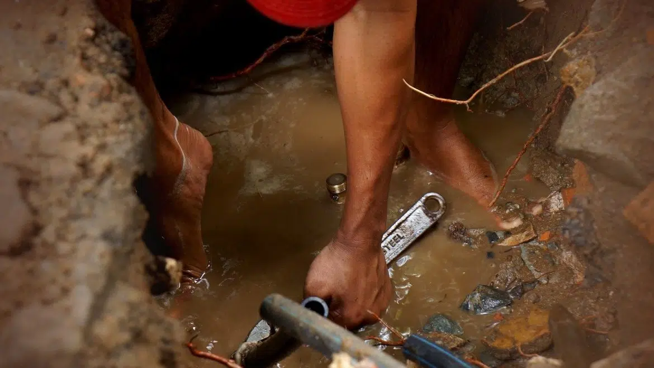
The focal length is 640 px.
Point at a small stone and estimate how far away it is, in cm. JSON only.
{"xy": [445, 340], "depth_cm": 65.1}
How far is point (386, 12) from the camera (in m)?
0.596
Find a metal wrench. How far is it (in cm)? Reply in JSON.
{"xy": [391, 248], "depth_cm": 76.6}
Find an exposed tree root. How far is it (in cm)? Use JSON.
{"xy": [530, 142], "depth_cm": 73.4}
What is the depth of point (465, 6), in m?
0.777
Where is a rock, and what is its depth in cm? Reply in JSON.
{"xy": [520, 335], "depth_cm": 63.0}
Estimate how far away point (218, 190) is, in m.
0.878
